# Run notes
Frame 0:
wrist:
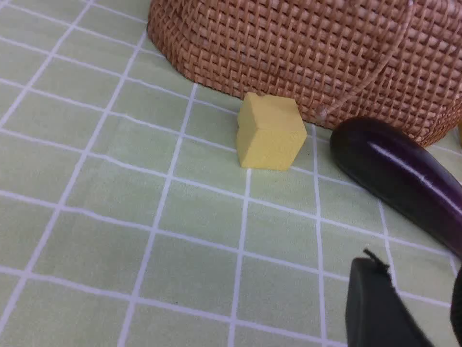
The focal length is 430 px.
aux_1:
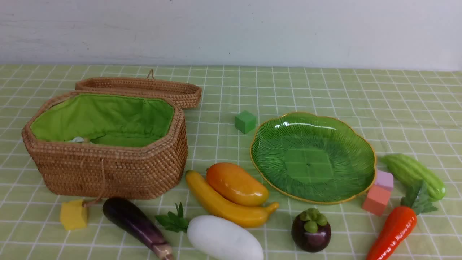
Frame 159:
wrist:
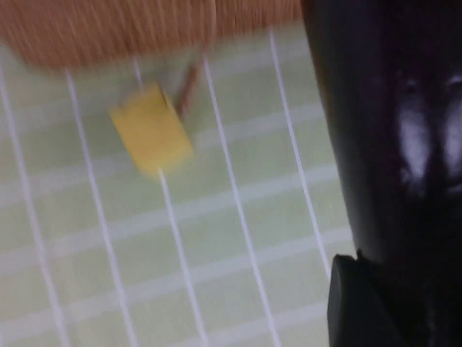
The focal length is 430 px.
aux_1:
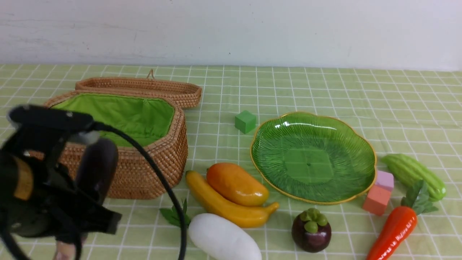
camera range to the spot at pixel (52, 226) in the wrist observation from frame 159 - 28.9 cm
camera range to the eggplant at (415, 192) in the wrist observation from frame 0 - 27.8 cm
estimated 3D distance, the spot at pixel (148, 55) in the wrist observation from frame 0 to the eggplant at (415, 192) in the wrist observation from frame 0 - 22.0 cm
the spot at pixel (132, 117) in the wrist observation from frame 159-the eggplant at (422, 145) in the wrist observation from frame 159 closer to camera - the eggplant at (422, 145) in the wrist observation from frame 159
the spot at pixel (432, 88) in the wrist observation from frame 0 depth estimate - 28.6 cm
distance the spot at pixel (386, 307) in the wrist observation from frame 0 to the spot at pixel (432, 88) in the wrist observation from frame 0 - 23.8 cm
